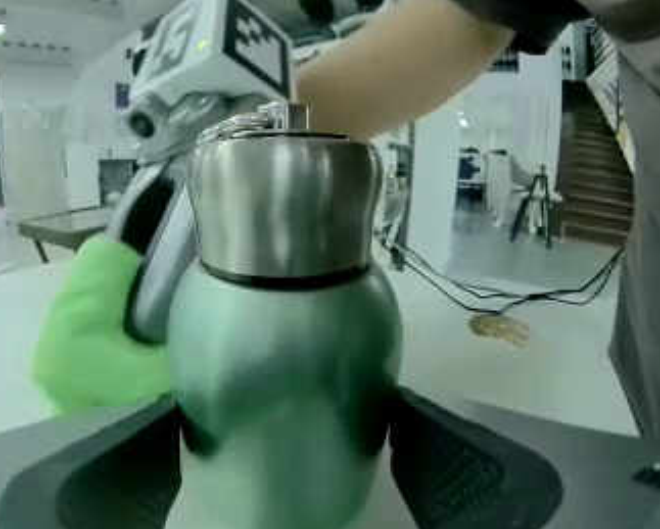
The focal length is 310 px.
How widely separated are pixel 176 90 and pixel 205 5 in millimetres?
47

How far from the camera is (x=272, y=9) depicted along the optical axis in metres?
1.47

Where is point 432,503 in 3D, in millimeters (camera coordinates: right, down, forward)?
(42, 93, 105)

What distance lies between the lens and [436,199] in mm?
1702

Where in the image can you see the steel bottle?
[289,335]

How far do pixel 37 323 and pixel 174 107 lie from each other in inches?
9.06

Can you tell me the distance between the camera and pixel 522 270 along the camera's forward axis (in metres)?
2.22

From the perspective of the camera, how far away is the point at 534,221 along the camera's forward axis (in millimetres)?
2962

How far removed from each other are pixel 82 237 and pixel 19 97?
4.67 m

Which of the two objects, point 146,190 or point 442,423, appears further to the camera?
point 146,190

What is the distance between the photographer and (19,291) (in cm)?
23.7

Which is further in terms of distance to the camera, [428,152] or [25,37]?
[25,37]

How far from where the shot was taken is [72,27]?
2538 millimetres

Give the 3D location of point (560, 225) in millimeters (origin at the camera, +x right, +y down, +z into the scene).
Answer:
(2409, -365, 2891)

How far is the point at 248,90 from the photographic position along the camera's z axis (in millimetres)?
135

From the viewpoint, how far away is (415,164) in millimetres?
1654

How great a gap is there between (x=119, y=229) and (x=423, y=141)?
68.58 inches

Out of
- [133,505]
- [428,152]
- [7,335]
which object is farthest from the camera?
[428,152]
